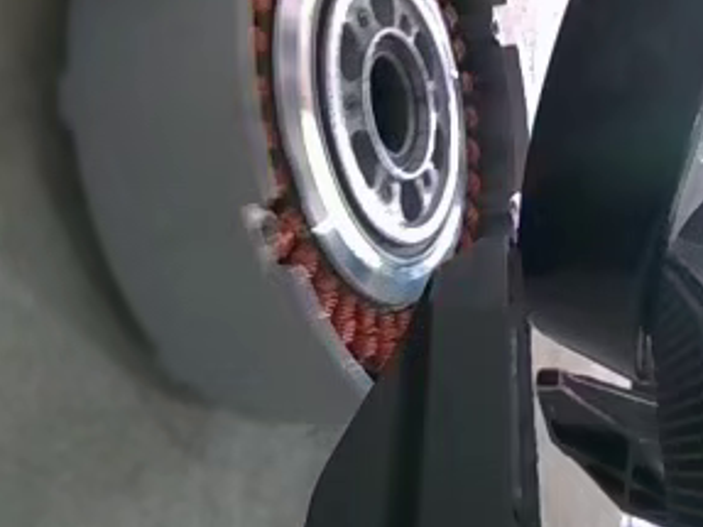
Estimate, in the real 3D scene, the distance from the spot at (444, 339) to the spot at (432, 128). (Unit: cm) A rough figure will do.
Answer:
9 centimetres.
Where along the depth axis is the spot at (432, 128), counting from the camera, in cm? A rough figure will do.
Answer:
16 centimetres.
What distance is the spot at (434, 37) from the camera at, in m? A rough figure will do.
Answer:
0.17 metres.
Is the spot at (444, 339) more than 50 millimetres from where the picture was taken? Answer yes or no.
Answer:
Yes.
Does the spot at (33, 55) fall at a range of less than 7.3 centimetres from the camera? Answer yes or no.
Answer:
No.
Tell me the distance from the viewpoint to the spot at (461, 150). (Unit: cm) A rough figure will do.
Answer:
18 centimetres.
